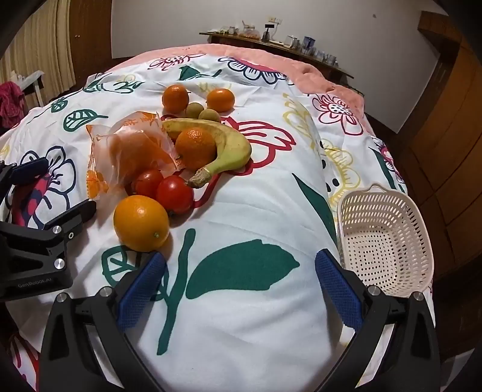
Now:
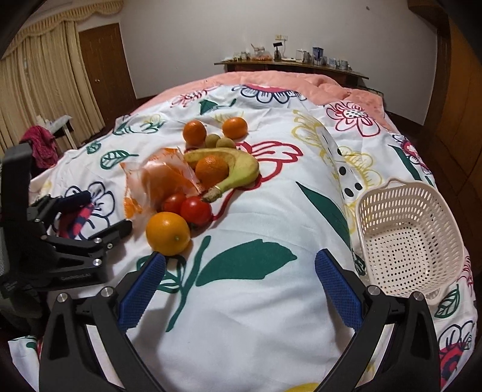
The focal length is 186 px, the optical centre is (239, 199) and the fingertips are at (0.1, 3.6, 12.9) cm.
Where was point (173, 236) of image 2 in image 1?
[151, 232]
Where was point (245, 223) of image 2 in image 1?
[238, 217]
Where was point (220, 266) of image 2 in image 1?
[214, 271]
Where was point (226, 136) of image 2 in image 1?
[211, 108]
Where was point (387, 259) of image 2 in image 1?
[358, 259]
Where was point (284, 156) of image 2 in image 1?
[277, 141]
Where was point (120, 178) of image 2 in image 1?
[83, 144]
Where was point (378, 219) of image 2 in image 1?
[353, 219]
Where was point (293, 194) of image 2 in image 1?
[290, 188]
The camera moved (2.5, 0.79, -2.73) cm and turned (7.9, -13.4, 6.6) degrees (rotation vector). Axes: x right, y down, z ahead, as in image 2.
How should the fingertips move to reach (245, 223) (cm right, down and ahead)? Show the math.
In image 1: (238, 217)
Lens distortion: small
With the camera's turn undone = (238, 217) rotated by (-7.9, 13.4, -6.6) degrees = (286, 242)
Shift in x = 286 - 245 = 41 px
Pixels from centre = 286 - 239 = 47 px
Depth = (focal length * move right - pixels from centre * move ahead) / shift = (186 * 2.5 - 47 * (-2.73)) / 41 = (465 - (-128.31)) / 41 = 593.31 / 41 = 14.5 cm
Right of the camera = (x - centre x) * depth / focal length = (245 - 239) * 14.5 / 186 = 0.5 cm
Down from the camera = (y - centre y) * depth / focal length = (223 - 199) * 14.5 / 186 = 1.9 cm
Offset = (right, down, depth) - fingertips = (0.5, 1.9, 14.5) - (0.1, 3.6, 12.9) = (0.4, -1.7, 1.6) cm
Would the fingertips close on that exact spot? no
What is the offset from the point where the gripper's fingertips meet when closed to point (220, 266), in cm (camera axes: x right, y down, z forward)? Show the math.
In image 1: (214, 271)
Lens distortion: small
With the camera's turn undone = (214, 271) rotated by (-7.9, 13.4, -6.6) degrees = (268, 303)
Shift in x = 268 - 220 = 48 px
Pixels from centre = 268 - 239 = 29 px
Depth = (focal length * move right - pixels from centre * move ahead) / shift = (186 * 2.5 - 29 * (-2.73)) / 48 = (465 - (-79.17)) / 48 = 544.17 / 48 = 11.3 cm
Right of the camera ~ -1.2 cm
Down from the camera ~ 4.3 cm
Offset = (right, down, depth) - fingertips = (-1.2, 4.3, 11.3) - (0.1, 3.6, 12.9) = (-1.3, 0.7, -1.6) cm
Would the fingertips close on that exact spot? yes
